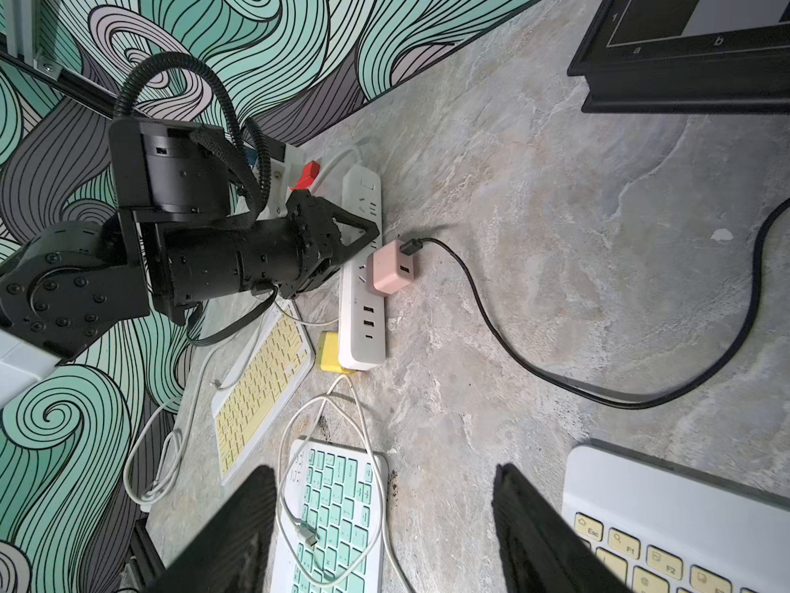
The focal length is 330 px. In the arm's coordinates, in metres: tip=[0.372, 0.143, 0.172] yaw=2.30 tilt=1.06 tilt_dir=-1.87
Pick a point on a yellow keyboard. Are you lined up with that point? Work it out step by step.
Yellow keyboard: at (670, 567)
Where the gripper would land if lowered vertically: (561, 459)
Error right in the image ≈ 0.044 m
Error up in the image ≈ -0.044 m
Image right, in the arm's axes = (cos(yaw), sin(yaw)) = (cos(2.30), sin(2.30)) = (-0.666, 0.746)
Image up, in the arm's axes = (-sin(yaw), cos(yaw)) = (-0.746, -0.666)
Move = error right * image right + error up * image up = 0.044 * (-0.666, 0.746) + (-0.044) * (-0.746, -0.666) = (0.004, 0.062) m
New position = tip + move = (0.372, 0.143) + (0.004, 0.062) = (0.376, 0.205) m
Length of the move = sqrt(0.004^2 + 0.062^2) = 0.062 m
Lined up (within 0.02 m)? 0.062 >= 0.02, so no
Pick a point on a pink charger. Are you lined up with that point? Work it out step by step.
Pink charger: at (392, 268)
Where the gripper would land if lowered vertically: (561, 459)
Error right in the image ≈ -0.117 m
Error up in the image ≈ 0.156 m
Image right, in the arm's axes = (cos(yaw), sin(yaw)) = (cos(2.30), sin(2.30)) = (-0.666, 0.746)
Image up, in the arm's axes = (-sin(yaw), cos(yaw)) = (-0.746, -0.666)
Move = error right * image right + error up * image up = -0.117 * (-0.666, 0.746) + 0.156 * (-0.746, -0.666) = (-0.038, -0.191) m
New position = tip + move = (0.372, 0.143) + (-0.038, -0.191) = (0.334, -0.048) m
Length of the move = sqrt((-0.038)^2 + (-0.191)^2) = 0.195 m
Lined up (within 0.02 m)? 0.195 >= 0.02, so no
